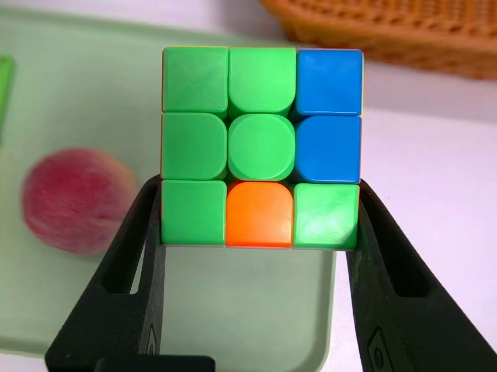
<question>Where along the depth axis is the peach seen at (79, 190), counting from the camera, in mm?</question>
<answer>206 millimeters</answer>
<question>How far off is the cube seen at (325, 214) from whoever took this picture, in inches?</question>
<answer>4.3 inches</answer>
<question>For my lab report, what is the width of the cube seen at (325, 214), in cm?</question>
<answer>1.9 centimeters</answer>
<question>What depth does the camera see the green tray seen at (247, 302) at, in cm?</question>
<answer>26.6 centimeters</answer>
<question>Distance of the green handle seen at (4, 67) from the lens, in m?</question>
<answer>0.285 meters</answer>
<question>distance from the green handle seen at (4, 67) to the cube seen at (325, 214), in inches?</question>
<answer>11.6 inches</answer>
